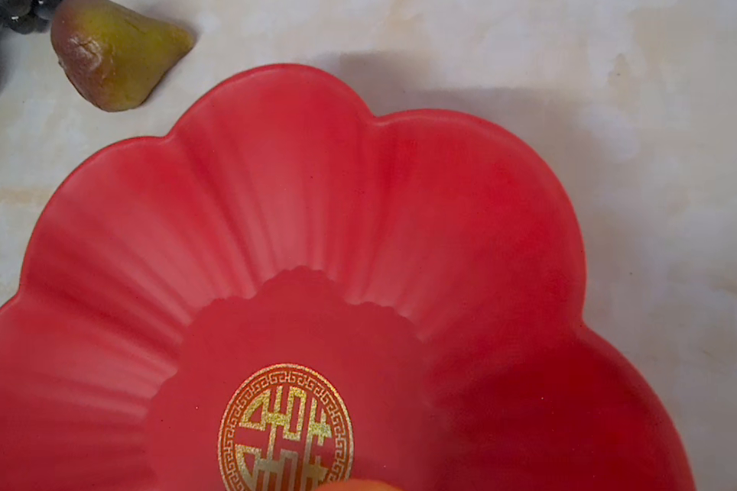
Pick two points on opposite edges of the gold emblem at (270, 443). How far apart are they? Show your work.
Actual size: about 6.0 cm
Edge pixels: (221, 475), (341, 399)
Apparent size = sqrt((341 - 221)^2 + (475 - 399)^2) = 142 px
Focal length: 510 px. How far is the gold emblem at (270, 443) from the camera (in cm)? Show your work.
Distance = focal length * actual size / apparent size = 510 * 6.0 / 142 = 21.5 cm
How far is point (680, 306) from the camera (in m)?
0.174
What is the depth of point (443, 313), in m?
0.189
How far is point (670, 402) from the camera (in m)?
0.168
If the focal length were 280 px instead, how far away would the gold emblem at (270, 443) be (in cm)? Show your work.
Distance = focal length * actual size / apparent size = 280 * 6.0 / 142 = 11.8 cm
